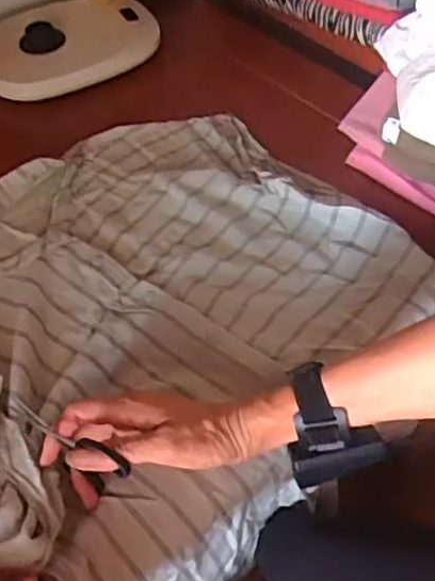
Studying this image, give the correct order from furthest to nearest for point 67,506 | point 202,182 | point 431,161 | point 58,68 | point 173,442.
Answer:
point 58,68
point 202,182
point 431,161
point 67,506
point 173,442

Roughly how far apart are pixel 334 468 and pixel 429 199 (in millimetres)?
297

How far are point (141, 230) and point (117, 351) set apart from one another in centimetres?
14.4

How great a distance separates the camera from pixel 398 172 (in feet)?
2.125

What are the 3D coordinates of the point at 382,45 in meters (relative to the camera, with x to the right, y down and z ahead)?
(0.154, -0.227, 0.615)

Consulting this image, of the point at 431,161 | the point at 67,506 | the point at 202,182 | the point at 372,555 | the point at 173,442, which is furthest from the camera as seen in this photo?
the point at 202,182

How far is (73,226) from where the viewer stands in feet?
2.099

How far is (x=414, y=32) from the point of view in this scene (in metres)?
0.590

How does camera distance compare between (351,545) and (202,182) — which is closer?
(351,545)

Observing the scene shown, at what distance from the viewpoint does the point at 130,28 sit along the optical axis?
2.645 ft

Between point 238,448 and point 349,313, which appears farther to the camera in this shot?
point 349,313

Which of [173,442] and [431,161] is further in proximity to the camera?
[431,161]

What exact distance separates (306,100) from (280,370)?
1.232ft

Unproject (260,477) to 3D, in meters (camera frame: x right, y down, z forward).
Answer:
(0.034, 0.145, 0.490)

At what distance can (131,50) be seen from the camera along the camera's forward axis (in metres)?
0.798

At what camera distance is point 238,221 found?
0.637 metres

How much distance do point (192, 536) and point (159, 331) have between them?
0.575 feet

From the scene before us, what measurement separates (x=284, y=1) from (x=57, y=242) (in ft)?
1.317

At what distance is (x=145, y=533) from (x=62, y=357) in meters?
0.172

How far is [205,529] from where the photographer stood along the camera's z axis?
18.70 inches

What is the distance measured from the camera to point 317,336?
1.813ft

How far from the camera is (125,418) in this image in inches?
17.55

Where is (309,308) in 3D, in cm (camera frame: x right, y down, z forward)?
(8.2, 1.7, 57.0)
